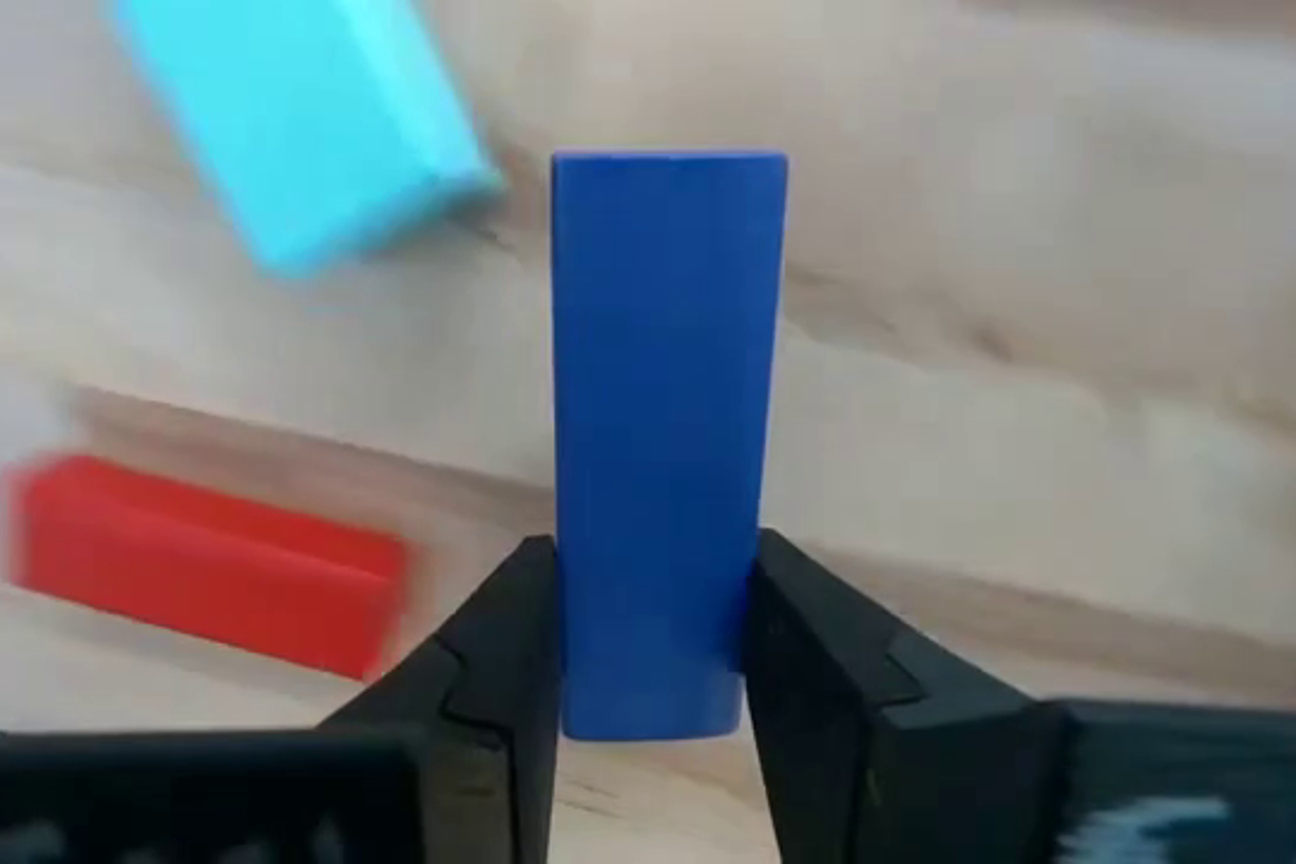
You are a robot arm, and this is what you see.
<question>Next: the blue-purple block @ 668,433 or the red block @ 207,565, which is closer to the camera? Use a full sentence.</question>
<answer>Between the red block @ 207,565 and the blue-purple block @ 668,433, the nearer to the camera turns out to be the blue-purple block.</answer>
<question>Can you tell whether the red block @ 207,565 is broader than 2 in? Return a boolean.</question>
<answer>false</answer>
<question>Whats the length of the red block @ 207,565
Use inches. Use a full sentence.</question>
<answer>The estimate for the length of the red block @ 207,565 is 3.1 in.</answer>
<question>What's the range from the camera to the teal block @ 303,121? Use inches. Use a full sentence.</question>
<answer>The distance between the lens and the teal block @ 303,121 is 3.9 in.</answer>
